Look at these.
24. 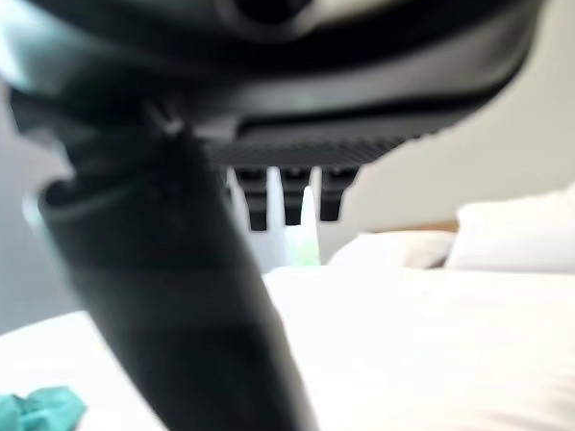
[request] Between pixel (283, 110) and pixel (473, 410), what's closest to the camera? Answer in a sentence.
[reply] Comparing how far pixel (283, 110) and pixel (473, 410) are from the camera, the nearer is pixel (283, 110).
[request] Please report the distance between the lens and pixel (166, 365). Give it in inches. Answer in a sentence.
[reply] The distance from the camera to pixel (166, 365) is 2.6 inches.
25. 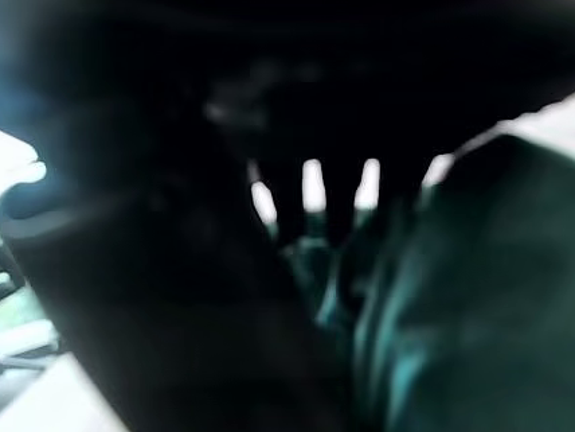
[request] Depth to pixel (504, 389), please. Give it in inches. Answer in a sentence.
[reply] The range from the camera to pixel (504, 389) is 3.0 inches.
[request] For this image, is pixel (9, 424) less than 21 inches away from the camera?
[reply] yes
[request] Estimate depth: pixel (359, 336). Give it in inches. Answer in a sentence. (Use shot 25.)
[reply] The distance from the camera to pixel (359, 336) comes out to 3.5 inches.
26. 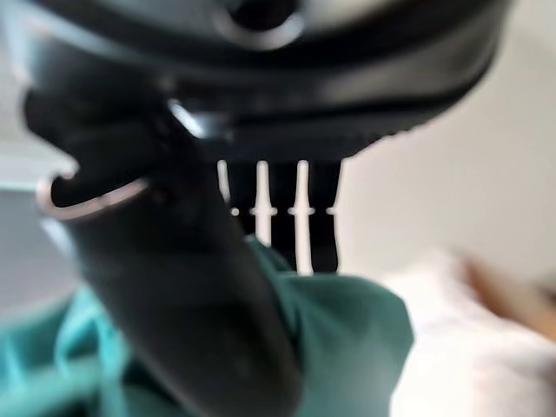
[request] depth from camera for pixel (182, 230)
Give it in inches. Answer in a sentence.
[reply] From the viewpoint of this photo, pixel (182, 230) is 2.5 inches away.
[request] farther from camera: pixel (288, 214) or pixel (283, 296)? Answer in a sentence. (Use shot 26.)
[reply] Ranking pixel (288, 214) and pixel (283, 296) by depth, the farther comes out as pixel (288, 214).
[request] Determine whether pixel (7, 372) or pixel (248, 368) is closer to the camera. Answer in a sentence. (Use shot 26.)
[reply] Between pixel (7, 372) and pixel (248, 368), the lens is nearest to pixel (248, 368).
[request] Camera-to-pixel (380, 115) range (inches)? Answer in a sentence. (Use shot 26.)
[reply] The camera sees pixel (380, 115) at a depth of 2.7 inches.
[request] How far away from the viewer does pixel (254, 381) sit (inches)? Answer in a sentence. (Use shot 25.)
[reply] The estimated depth of pixel (254, 381) from the camera is 2.6 inches.
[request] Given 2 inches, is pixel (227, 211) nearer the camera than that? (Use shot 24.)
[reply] no
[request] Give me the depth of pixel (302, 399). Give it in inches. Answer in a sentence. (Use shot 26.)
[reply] From the lens, pixel (302, 399) is about 3.4 inches away.
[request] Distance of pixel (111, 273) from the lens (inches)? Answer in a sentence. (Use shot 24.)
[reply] The estimated depth of pixel (111, 273) from the camera is 2.4 inches.
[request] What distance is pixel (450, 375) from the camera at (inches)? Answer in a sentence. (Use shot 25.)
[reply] The z-distance from the camera to pixel (450, 375) is 3.0 inches.
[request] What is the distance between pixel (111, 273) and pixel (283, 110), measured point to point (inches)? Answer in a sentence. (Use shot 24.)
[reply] The segment joining pixel (111, 273) and pixel (283, 110) has a length of 2.0 inches.
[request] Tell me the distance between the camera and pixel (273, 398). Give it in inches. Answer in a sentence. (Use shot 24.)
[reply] The z-distance from the camera to pixel (273, 398) is 2.9 inches.
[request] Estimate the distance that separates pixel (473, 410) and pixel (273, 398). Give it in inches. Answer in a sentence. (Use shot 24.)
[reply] As the crow flies, pixel (473, 410) to pixel (273, 398) is 14.4 inches.
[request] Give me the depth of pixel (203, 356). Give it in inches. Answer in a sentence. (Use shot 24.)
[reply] The range from the camera to pixel (203, 356) is 2.7 inches.
